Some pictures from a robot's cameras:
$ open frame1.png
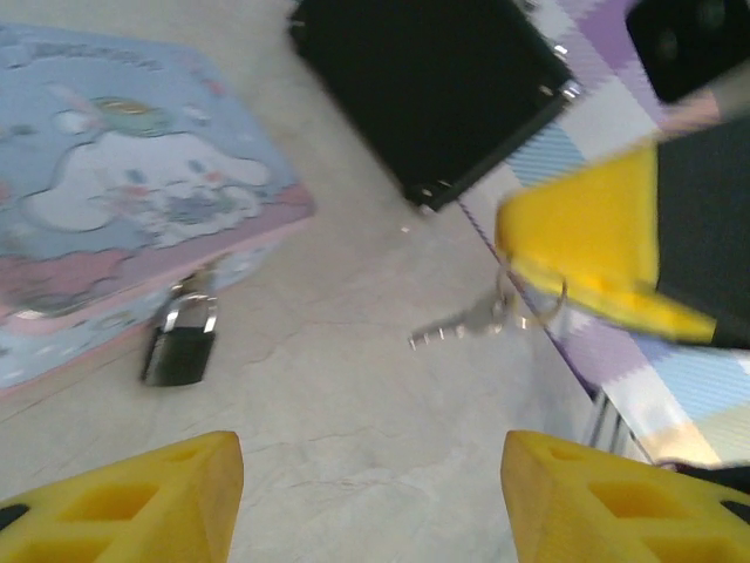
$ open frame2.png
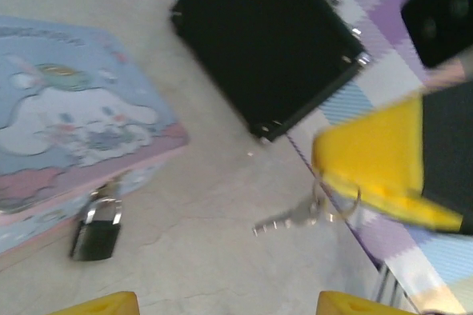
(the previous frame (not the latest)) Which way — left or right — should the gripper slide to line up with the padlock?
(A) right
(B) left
B
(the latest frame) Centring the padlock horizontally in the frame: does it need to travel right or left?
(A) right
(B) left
A
